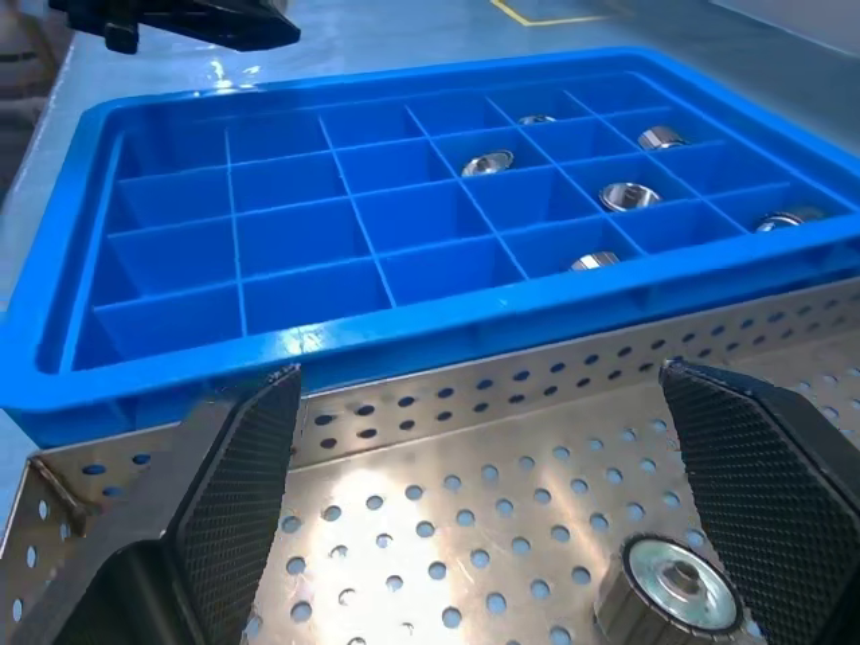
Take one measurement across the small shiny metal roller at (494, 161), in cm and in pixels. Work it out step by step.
Physical size ≈ 3.0 cm
Endpoints: (462, 168), (513, 158)
Size in pixels = √((513 − 462)² + (168 − 158)²) = 52 px
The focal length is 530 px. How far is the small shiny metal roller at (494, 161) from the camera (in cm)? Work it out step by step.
Depth = focal length × physical size / size in pixels = 530 × 3.0 / 52 = 30.6 cm
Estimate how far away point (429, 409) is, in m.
0.205
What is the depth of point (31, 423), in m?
0.162
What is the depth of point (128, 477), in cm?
18.0
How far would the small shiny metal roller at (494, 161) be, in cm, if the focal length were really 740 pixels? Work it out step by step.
Depth = focal length × physical size / size in pixels = 740 × 3.0 / 52 = 42.7 cm
